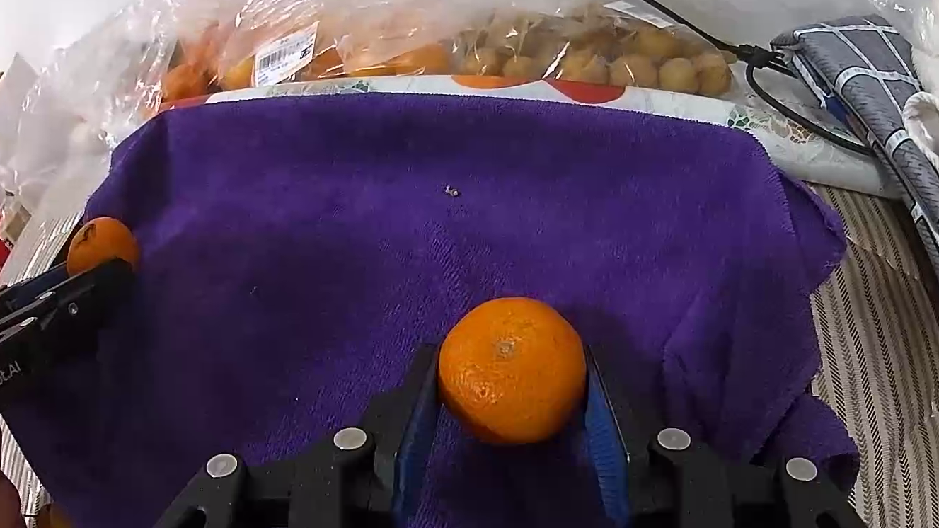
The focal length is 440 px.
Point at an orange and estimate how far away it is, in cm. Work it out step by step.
Pixel: (512, 362)
Opposite edges: (439, 370), (585, 370)
Size in the image = 585 - 439 = 146 px
Actual size ≈ 3.6 cm
Distance from the camera = focal length × actual size / size in the image = 440 × 3.6 / 146 = 10.8 cm
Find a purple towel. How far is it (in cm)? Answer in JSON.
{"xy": [308, 238], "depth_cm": 17.1}
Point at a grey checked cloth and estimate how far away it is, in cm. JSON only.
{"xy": [855, 62], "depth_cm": 15.3}
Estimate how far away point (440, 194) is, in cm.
18.0
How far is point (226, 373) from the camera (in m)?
0.133
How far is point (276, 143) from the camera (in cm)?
19.3
